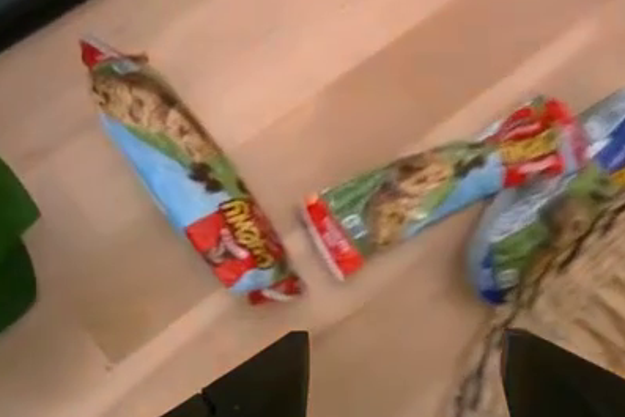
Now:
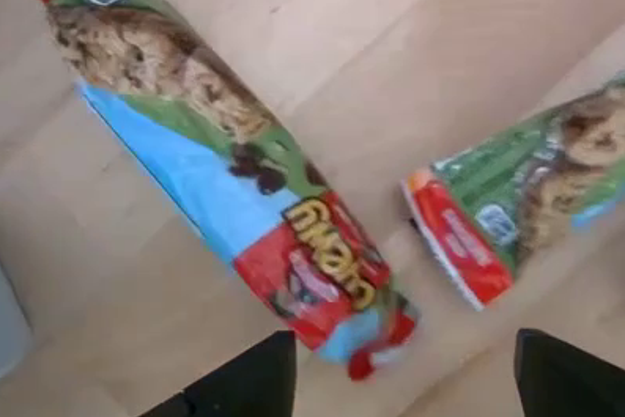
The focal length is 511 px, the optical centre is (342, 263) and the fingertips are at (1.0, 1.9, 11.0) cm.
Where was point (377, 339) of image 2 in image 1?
[271, 286]
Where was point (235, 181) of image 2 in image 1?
[191, 183]
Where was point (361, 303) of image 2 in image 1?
[263, 264]
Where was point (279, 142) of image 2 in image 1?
[222, 164]
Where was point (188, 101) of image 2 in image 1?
[167, 133]
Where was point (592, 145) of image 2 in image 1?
[415, 182]
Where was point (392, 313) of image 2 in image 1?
[286, 278]
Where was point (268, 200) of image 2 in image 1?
[210, 196]
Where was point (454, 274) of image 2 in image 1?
[327, 257]
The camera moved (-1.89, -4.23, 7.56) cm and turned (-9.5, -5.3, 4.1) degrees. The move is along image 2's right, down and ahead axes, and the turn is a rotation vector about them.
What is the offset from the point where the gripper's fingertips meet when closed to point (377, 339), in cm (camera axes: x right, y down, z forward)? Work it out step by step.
Match in image 1: (271, 286)
Lens distortion: small
With the camera's turn undone = (271, 286) rotated by (9.5, 5.3, -4.1) degrees = (317, 204)
Parallax in y = 204 - 339 = -135 px
Pixels from centre = 204 - 263 = -59 px
Depth = (focal length * move down - pixels from centre * move ahead) / parallax = (511 * (-4.23) - (-59) * 7.56) / (-135) = (-2161.53 - (-446.04)) / (-135) = -1715.49 / (-135) = 12.7 cm
Right of the camera = (x - centre x) * depth / focal length = (377 - 342) * 12.7 / 511 = 0.9 cm
Down from the camera = (y - centre y) * depth / focal length = (339 - 263) * 12.7 / 511 = 1.9 cm
From the fingertips = (right, down, depth) - fingertips = (0.9, 1.9, 12.7) - (1.0, 1.9, 11.0) = (-0.1, 0.0, 1.7) cm
Between the fingers? no
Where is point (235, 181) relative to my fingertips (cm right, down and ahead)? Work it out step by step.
Match in image 1: (191, 183)
Lens distortion: small
With the camera's turn undone = (191, 183) rotated by (9.5, 5.3, -4.1) degrees = (228, 106)
Parallax in y = 106 - 181 = -75 px
Pixels from centre = 106 - 263 = -157 px
Depth = (focal length * move down - pixels from centre * move ahead) / parallax = (511 * (-4.23) - (-157) * 7.56) / (-75) = (-2161.53 - (-1186.92)) / (-75) = -974.61 / (-75) = 13.0 cm
Right of the camera = (x - centre x) * depth / focal length = (235 - 342) * 13.0 / 511 = -2.7 cm
Down from the camera = (y - centre y) * depth / focal length = (181 - 263) * 13.0 / 511 = -2.1 cm
From the fingertips = (right, down, depth) - fingertips = (-2.7, -2.1, 13.0) - (1.0, 1.9, 11.0) = (-3.7, -4.0, 2.0) cm
Between the fingers? no
